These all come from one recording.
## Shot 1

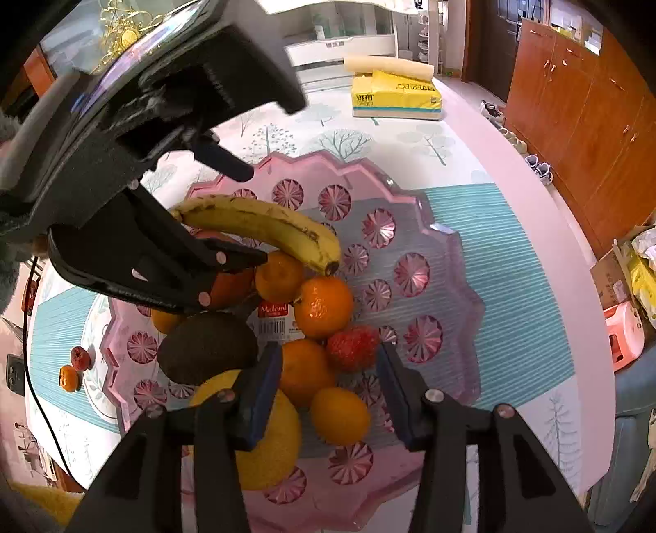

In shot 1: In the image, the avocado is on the left.
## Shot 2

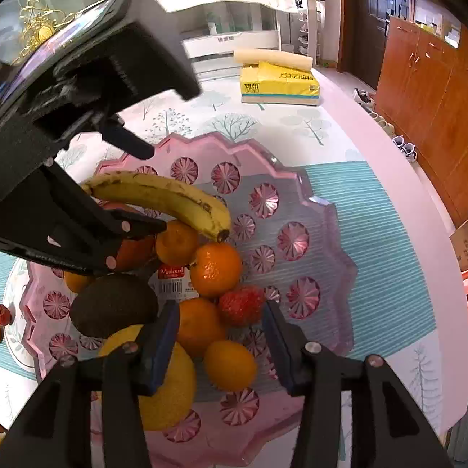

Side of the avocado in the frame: left.
